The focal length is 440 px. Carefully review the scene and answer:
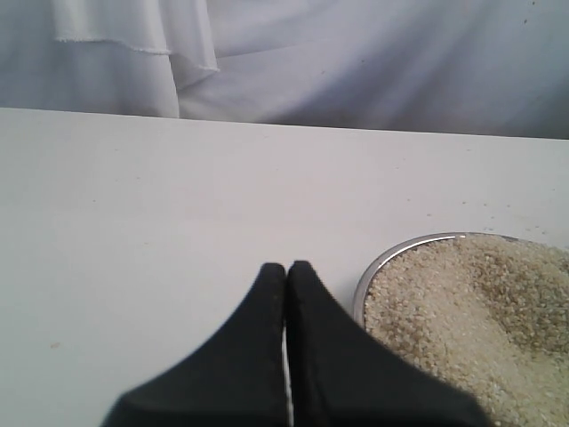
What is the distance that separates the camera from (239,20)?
64.2 cm

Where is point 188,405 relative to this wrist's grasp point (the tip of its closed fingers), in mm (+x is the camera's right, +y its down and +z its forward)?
(-13, -6, -67)

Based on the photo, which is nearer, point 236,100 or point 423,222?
point 423,222

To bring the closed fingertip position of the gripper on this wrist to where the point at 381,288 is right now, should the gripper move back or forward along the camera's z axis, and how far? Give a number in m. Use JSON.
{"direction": "forward", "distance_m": 0.207}

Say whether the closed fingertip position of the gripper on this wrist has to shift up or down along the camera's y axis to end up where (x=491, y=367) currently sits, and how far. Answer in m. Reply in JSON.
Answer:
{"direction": "down", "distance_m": 0.081}

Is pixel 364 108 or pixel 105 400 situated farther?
pixel 364 108

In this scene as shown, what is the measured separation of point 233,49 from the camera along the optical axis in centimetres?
66.9

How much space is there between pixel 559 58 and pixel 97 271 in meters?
0.738

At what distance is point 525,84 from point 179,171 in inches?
23.13

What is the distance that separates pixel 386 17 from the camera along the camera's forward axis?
0.659 metres

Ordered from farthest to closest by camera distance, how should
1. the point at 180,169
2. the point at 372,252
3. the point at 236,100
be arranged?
the point at 236,100
the point at 180,169
the point at 372,252

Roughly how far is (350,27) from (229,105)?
0.739ft

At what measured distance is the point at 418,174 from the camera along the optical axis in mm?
528

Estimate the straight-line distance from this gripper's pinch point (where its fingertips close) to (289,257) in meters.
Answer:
0.256

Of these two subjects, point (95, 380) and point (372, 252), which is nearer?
point (95, 380)

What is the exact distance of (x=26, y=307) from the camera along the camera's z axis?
352 mm

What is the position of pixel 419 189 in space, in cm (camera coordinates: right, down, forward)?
(15.6, -0.4, 50.2)

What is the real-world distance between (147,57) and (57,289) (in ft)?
1.290

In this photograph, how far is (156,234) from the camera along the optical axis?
42.2cm

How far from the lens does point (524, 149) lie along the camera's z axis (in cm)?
58.4

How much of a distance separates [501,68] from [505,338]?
540 millimetres

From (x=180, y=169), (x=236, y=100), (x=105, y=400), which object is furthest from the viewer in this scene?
(x=236, y=100)

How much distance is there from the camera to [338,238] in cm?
42.6

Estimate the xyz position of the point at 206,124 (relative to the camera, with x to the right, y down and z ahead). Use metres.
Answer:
(-0.108, -0.098, 0.621)

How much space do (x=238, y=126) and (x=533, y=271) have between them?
1.335 ft

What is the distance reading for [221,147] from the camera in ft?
1.862

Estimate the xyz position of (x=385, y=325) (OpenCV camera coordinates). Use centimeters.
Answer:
(7.1, 9.1, 30.4)
